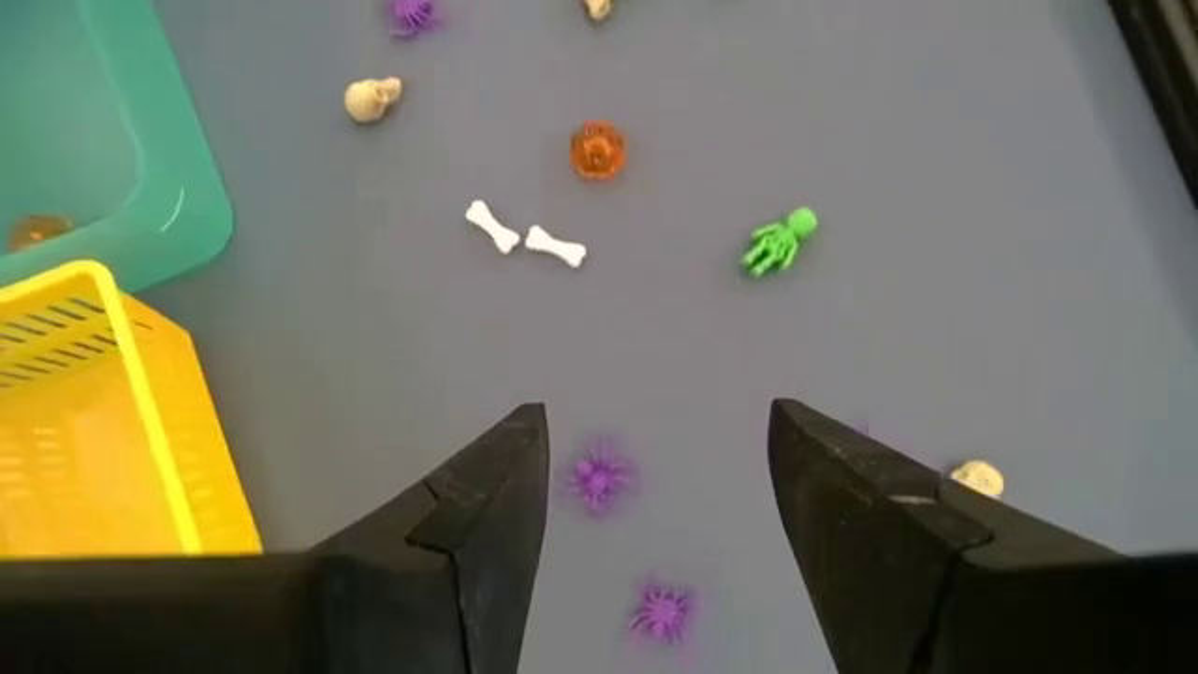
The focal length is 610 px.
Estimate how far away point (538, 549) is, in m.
0.095
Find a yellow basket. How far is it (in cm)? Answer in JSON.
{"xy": [118, 474], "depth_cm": 23.9}
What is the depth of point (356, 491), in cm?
24.2
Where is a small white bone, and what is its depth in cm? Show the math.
Position in the image: (506, 236)
Edges: (470, 205), (513, 246)
Apparent size = sqrt((513 - 470)**2 + (246 - 205)**2) = 59 px
Actual size ~ 2.5 cm
Distance = focal length * actual size / apparent size = 610 * 2.5 / 59 = 25.8 cm
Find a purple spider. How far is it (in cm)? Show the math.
Position in the image: (659, 620)
Edges: (653, 638), (671, 587)
Apparent size = sqrt((671 - 653)**2 + (638 - 587)**2) = 54 px
Actual size ~ 2.1 cm
Distance = focal length * actual size / apparent size = 610 * 2.1 / 54 = 23.7 cm
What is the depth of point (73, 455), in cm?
24.0
